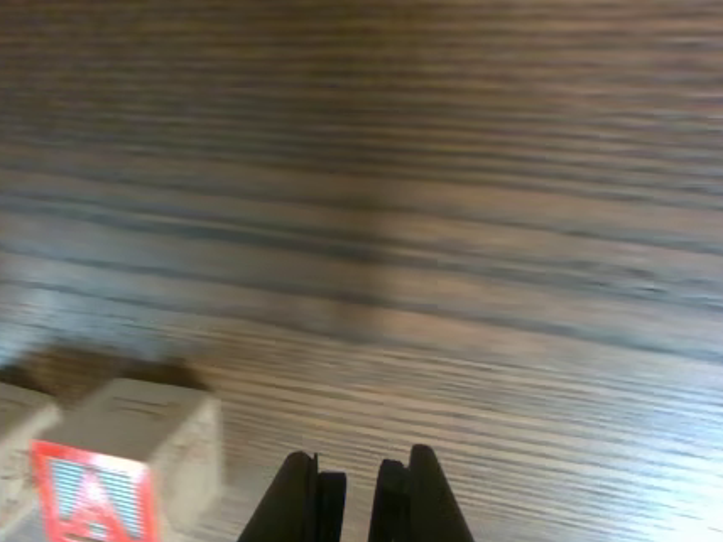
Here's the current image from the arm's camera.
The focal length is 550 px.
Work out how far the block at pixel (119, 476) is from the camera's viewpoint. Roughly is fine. 0.11m
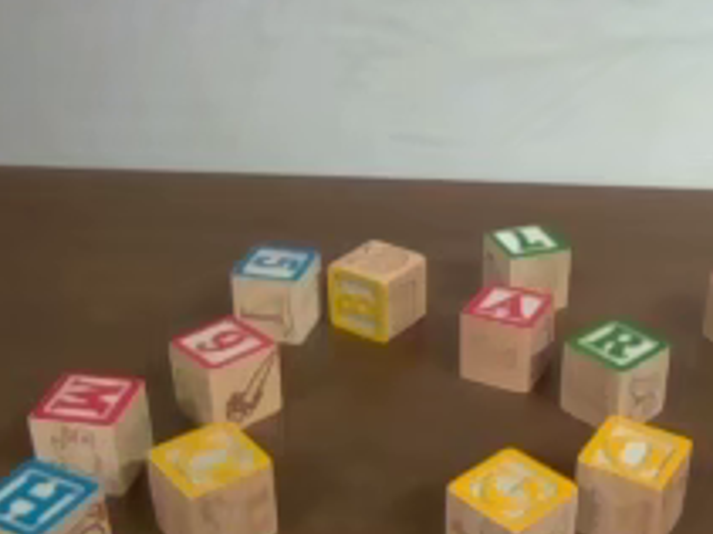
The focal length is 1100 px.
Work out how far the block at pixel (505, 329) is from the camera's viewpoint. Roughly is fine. 0.43m
